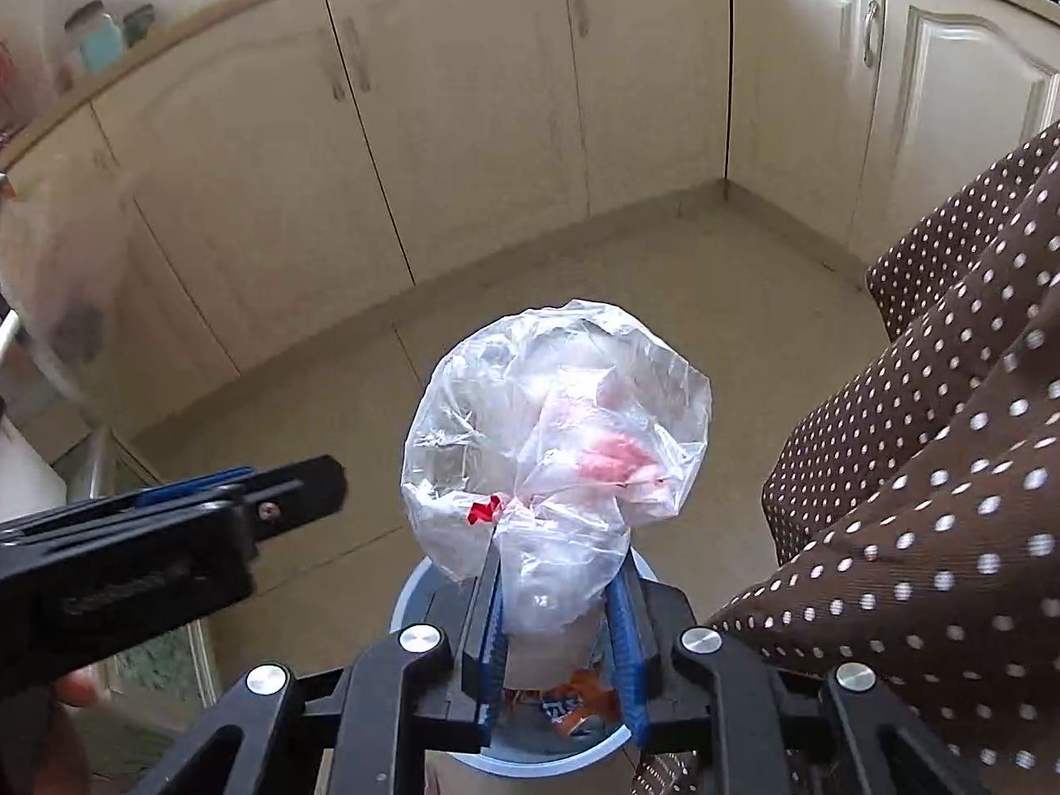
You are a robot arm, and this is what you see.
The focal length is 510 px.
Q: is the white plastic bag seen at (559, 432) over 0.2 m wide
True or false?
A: false
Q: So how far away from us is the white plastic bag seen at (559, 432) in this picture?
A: 0.12 m
